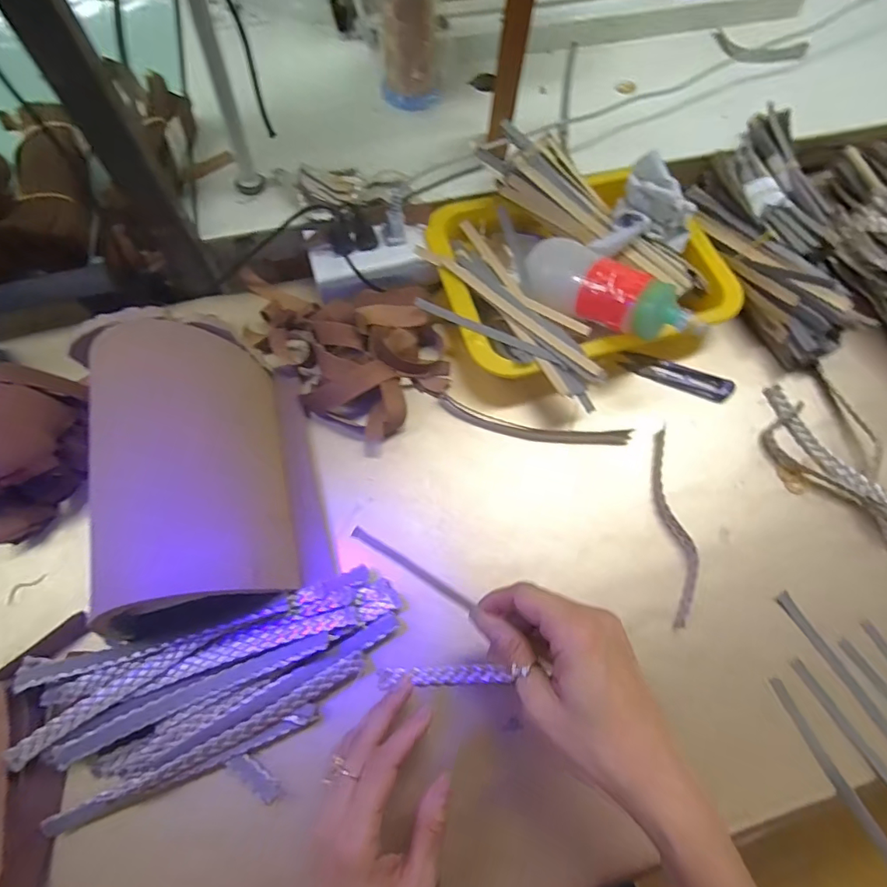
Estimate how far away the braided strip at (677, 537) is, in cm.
40.6
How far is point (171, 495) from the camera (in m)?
0.295
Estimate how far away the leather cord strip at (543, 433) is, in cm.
43.5
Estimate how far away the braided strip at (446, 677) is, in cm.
35.2
